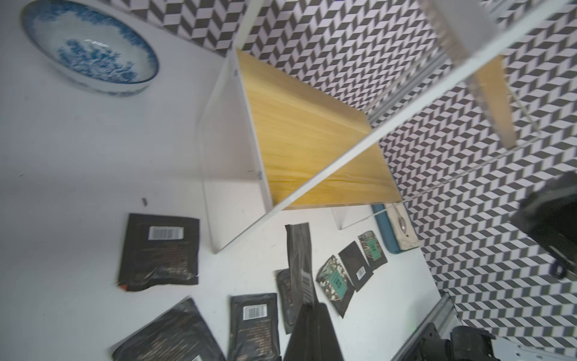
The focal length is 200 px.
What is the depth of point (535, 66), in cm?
56.2
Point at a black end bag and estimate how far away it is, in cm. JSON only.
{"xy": [161, 241], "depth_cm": 26.3}
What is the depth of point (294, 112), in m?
0.270
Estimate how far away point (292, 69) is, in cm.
58.7
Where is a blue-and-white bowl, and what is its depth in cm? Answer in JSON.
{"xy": [95, 49], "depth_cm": 27.8}
